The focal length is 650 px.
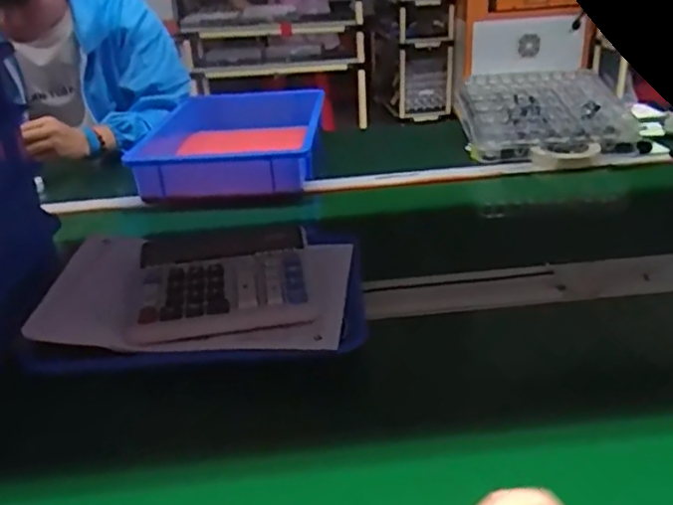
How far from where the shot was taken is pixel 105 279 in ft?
2.312

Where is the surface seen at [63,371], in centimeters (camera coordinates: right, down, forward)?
(-26.0, 11.3, 61.6)

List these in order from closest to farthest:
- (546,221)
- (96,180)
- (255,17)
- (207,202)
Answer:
(207,202), (546,221), (96,180), (255,17)

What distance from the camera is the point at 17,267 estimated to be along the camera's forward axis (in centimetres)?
68.6

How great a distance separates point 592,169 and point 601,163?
0.62 inches

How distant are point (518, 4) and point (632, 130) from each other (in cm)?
190.4

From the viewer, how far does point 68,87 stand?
1337 millimetres

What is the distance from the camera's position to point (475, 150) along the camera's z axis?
104.7 centimetres

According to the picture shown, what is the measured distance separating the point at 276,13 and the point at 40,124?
67.01 inches

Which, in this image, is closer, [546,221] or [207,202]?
[207,202]

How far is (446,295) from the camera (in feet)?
2.346

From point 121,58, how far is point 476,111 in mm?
712

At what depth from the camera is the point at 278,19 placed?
2.596m

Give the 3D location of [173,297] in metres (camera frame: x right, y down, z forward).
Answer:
(-0.163, 0.045, 0.649)

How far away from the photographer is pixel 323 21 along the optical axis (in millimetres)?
2571

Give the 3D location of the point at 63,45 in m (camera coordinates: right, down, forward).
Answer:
(-0.522, -0.397, 1.236)

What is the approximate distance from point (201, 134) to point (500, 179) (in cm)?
55.2

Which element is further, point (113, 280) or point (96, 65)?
point (96, 65)

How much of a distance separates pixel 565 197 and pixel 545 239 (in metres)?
0.083

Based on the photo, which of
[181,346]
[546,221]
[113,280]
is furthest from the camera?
[546,221]

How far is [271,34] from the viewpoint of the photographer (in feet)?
8.532

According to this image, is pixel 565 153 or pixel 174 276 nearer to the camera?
pixel 174 276

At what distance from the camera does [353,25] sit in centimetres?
255.8
